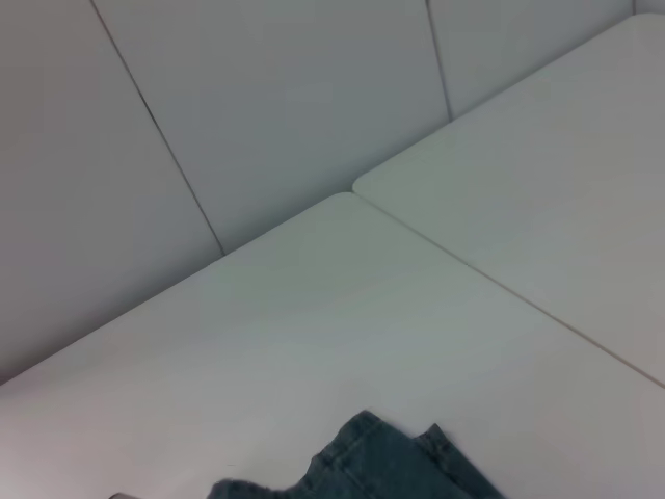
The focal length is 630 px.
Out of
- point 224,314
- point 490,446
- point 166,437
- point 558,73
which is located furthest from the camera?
point 558,73

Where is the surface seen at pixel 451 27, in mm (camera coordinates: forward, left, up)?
(825, -146, 291)

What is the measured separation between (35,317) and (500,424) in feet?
1.830

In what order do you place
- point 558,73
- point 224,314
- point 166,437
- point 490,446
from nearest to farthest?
1. point 490,446
2. point 166,437
3. point 224,314
4. point 558,73

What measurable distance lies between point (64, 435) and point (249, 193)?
0.352 meters

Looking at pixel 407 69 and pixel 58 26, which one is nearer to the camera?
pixel 58 26

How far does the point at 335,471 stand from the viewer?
0.513 meters

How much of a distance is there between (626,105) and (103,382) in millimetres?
707

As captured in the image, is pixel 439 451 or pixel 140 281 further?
pixel 140 281

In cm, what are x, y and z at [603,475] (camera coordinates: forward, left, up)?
(44.1, -18.3, -15.6)

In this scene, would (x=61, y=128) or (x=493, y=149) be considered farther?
(x=493, y=149)

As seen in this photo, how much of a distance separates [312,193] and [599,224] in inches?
14.79

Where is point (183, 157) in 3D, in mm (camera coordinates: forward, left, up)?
(752, 186, 112)

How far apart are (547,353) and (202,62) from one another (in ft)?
1.559

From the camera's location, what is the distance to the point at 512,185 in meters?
0.741

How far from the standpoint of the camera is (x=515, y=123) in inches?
33.36

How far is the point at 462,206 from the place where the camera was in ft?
2.445

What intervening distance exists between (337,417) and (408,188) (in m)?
0.357

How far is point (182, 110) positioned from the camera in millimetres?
724

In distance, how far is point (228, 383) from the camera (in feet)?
2.096

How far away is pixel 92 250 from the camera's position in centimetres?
75.5

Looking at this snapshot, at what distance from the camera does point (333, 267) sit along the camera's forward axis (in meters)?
0.736

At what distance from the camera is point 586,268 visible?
0.599 metres
